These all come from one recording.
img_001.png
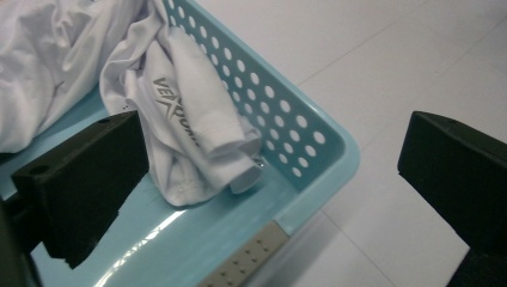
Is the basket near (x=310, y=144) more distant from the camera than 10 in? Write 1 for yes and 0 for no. 0
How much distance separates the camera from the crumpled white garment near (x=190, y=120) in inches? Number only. 7.1
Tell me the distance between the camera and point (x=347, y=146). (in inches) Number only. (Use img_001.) 5.5
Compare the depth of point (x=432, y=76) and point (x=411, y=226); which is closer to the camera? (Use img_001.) point (x=411, y=226)
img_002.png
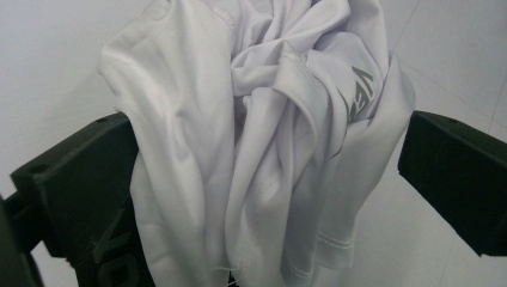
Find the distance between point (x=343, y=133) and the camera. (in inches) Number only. 3.5
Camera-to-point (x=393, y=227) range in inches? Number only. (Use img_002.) 6.4
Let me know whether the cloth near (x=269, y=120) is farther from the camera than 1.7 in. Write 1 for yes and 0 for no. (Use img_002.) 1
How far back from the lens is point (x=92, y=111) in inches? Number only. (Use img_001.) 9.1
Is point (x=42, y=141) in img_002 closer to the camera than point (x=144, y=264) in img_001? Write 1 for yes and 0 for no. 1
